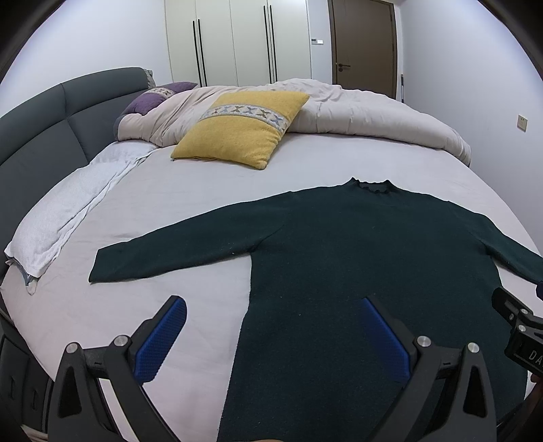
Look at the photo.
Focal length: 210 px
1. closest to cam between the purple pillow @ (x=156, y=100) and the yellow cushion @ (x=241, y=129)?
yellow cushion
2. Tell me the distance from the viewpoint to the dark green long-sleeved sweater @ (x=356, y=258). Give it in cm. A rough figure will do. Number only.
28
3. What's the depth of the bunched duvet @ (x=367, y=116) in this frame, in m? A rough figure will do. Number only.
0.67
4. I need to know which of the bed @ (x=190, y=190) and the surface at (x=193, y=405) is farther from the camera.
bed @ (x=190, y=190)
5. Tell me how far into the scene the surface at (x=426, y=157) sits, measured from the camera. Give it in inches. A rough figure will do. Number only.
23
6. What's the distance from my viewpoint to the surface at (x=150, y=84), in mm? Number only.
1230
